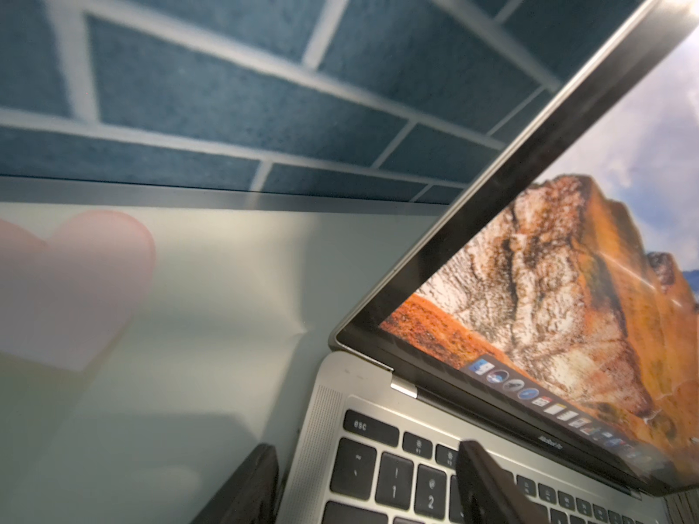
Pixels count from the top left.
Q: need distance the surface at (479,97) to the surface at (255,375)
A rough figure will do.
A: 17 cm
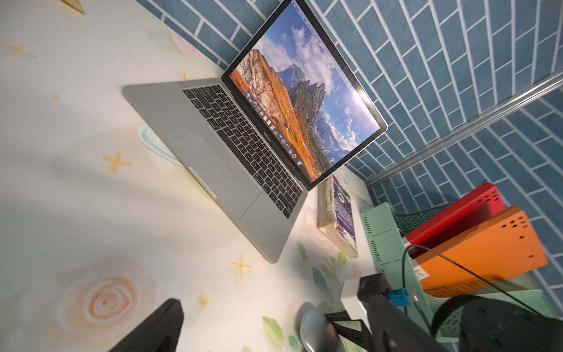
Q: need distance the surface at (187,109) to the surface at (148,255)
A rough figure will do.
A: 22 cm
